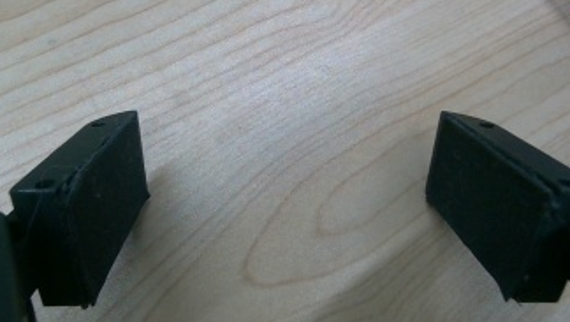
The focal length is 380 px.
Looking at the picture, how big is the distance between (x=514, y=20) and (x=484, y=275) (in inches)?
3.45

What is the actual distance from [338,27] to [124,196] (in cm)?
8.6

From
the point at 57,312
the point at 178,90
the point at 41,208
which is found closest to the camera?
the point at 41,208

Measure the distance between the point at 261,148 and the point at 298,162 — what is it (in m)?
0.011

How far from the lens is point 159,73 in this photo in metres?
0.115

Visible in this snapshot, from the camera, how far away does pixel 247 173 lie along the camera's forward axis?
0.343 ft

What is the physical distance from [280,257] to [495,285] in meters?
0.053

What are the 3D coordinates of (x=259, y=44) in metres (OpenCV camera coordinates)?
(-0.008, -0.037, 0.121)

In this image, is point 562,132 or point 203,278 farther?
point 562,132

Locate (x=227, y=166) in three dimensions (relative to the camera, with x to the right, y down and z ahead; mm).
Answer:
(-16, 1, 105)

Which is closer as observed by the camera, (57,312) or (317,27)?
(57,312)

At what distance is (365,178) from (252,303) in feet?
0.144

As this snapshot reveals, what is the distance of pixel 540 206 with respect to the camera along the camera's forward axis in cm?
6.5

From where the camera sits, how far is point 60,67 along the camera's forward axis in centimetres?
11.3

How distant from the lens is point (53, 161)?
69 millimetres

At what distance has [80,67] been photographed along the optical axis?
11.4cm

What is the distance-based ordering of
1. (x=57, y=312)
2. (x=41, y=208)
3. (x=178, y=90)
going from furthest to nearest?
(x=178, y=90), (x=57, y=312), (x=41, y=208)

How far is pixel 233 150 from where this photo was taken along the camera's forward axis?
0.107 metres

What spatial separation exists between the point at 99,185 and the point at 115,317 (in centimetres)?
3.7

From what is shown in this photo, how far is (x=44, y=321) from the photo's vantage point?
8.7 cm

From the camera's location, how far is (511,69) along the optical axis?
123 mm

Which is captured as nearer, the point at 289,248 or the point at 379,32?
the point at 289,248

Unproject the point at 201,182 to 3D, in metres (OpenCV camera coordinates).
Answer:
(-0.023, 0.006, 0.103)
